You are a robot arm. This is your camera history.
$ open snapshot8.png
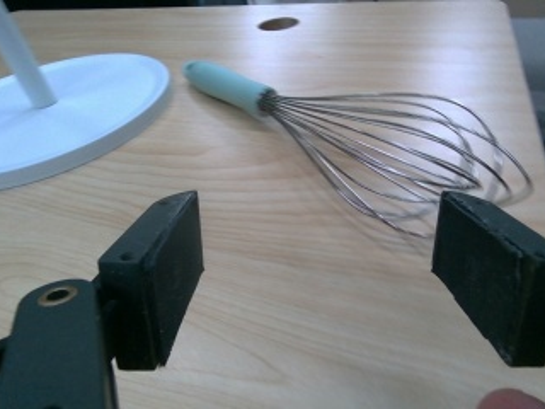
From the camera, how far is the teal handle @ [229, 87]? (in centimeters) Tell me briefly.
Depth: 27.8 cm.

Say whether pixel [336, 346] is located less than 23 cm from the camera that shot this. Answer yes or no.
Yes.

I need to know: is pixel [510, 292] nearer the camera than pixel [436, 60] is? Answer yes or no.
Yes.

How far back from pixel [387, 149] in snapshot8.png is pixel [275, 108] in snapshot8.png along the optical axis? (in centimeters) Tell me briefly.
I'd say 3.8 cm.

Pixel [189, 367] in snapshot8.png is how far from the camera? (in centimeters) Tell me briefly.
Somewhere near 14.1 cm.

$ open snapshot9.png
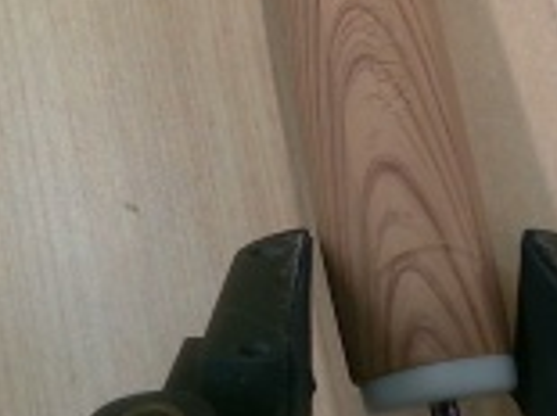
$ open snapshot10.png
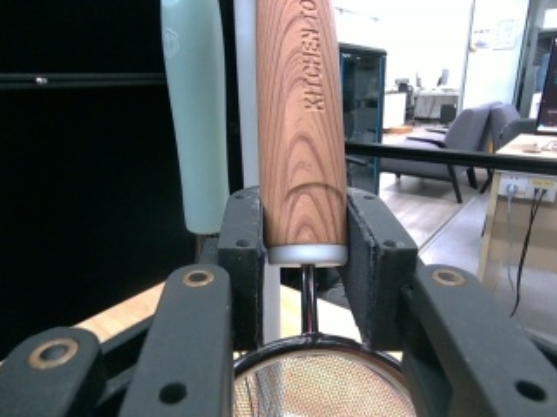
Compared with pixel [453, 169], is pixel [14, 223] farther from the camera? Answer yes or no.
No.

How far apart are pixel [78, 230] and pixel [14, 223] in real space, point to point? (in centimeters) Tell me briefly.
Around 18.3 cm, point to point.

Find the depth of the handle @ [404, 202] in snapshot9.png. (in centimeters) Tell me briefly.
Somewhere near 10.6 cm.

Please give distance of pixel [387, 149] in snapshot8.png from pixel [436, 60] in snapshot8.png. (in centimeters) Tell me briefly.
approx 14.3 cm

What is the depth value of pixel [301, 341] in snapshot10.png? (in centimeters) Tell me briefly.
The depth is 8.7 cm.

